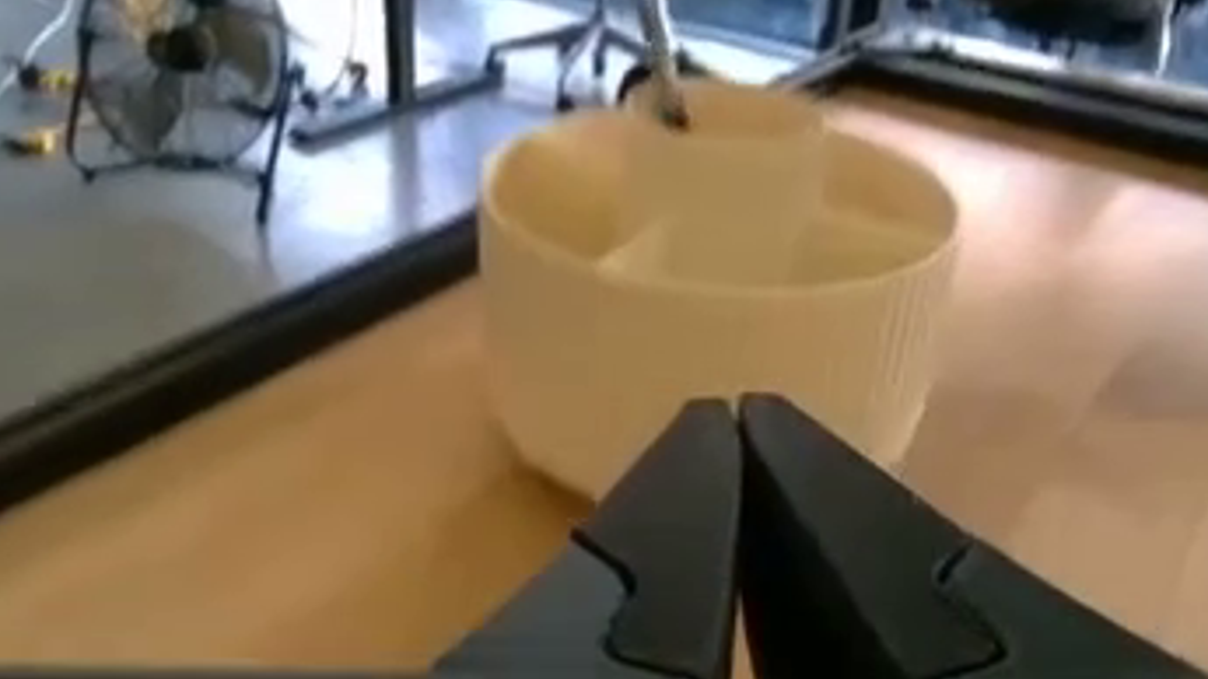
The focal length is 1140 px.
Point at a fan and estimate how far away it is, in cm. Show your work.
Location: (187, 75)
Edges: (78, 44), (292, 96)
Apparent span = √((292 − 78)² + (96 − 44)²) = 220 px
Physical span ≈ 53.3 cm
Distance = focal length × physical span / apparent span = 1140 × 53.3 / 220 = 276.2 cm
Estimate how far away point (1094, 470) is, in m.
0.386
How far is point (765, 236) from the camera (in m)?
0.349
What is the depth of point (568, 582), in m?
0.070
